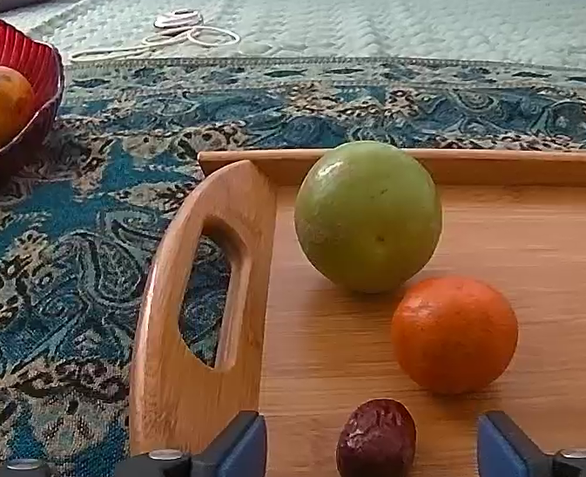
(1) Range to the spot at pixel (124, 446), in cm?
Solution: approx. 20.0 centimeters
(2) Estimate the camera's range to the spot at pixel (276, 233). [cm]
Solution: approx. 30.5 centimeters
(3) Assess if the spot at pixel (319, 99) is at a larger distance from the camera than the spot at pixel (545, 180). Reply YES or NO.
Solution: YES
(4) How far do you reckon the spot at pixel (55, 364) is from the spot at pixel (319, 99), in cm?
Solution: approx. 32.1 centimeters
(5) The spot at pixel (124, 446) from the spot at pixel (384, 310), distance, in cm?
Solution: approx. 11.1 centimeters
